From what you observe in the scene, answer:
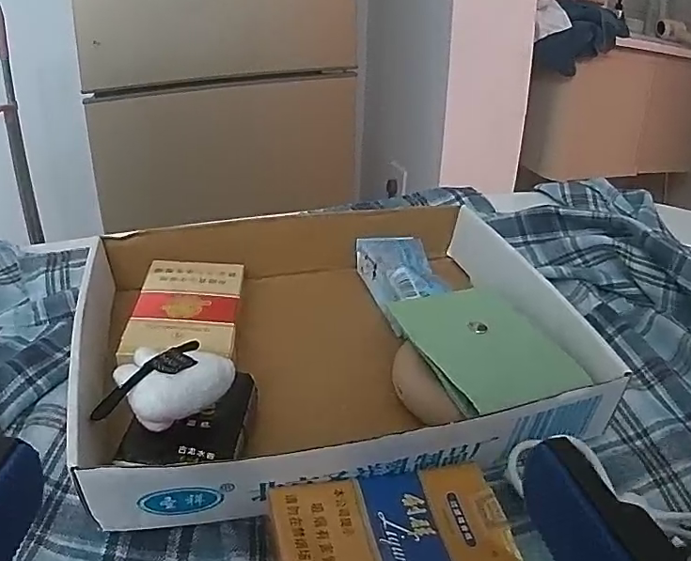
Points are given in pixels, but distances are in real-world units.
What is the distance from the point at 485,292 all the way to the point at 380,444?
0.141 m

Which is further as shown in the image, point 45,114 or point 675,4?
point 675,4

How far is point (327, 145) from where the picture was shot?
1125 millimetres

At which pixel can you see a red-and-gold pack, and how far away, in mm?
(187, 312), 288 mm

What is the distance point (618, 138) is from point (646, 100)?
0.149 meters

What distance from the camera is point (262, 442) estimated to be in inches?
9.86

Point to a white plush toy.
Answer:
(173,387)

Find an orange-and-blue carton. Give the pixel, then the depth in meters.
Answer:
[394, 537], 0.191 meters

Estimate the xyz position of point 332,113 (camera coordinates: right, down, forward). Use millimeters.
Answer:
(-22, -325, 1095)

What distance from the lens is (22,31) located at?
3.954 feet

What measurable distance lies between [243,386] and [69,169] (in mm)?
1427

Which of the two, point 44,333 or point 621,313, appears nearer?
point 44,333

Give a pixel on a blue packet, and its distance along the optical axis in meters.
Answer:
(399, 270), 0.329 meters

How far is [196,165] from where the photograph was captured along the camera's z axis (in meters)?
1.052

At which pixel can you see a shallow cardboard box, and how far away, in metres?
[514, 280], 0.332 metres

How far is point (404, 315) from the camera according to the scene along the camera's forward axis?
294 millimetres

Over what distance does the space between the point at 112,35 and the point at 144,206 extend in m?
0.337

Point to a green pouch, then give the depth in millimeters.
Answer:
[483, 359], 263 millimeters

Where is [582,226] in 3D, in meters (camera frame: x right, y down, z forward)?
(0.174, -0.038, 0.397)

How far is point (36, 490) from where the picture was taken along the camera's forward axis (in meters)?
0.093

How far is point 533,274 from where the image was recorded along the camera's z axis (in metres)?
0.315

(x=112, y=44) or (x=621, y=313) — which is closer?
(x=621, y=313)

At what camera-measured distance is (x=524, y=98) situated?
4.379ft
